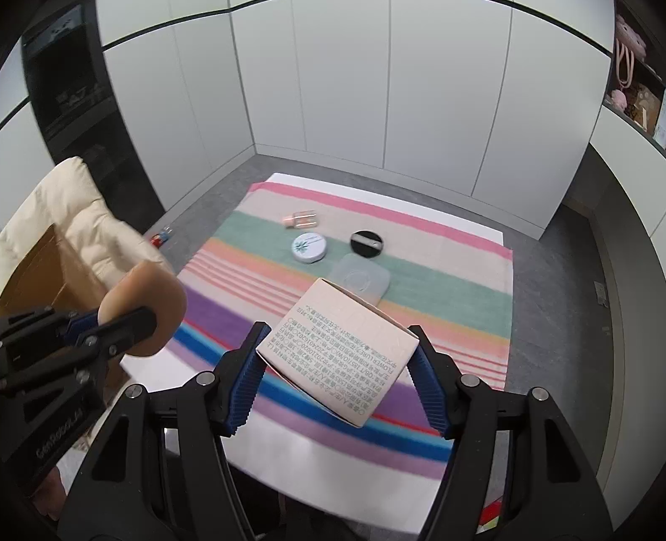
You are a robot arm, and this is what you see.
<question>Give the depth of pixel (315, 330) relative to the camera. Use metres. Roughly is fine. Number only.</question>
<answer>0.10</answer>
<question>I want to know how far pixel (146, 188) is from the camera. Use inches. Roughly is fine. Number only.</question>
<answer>38</answer>
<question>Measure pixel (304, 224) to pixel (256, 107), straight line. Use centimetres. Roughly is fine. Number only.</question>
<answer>126</answer>
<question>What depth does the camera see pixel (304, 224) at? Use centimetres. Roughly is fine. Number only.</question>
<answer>46</answer>
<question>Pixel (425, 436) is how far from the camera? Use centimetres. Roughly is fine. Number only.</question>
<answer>25</answer>
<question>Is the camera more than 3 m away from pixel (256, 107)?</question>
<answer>No</answer>
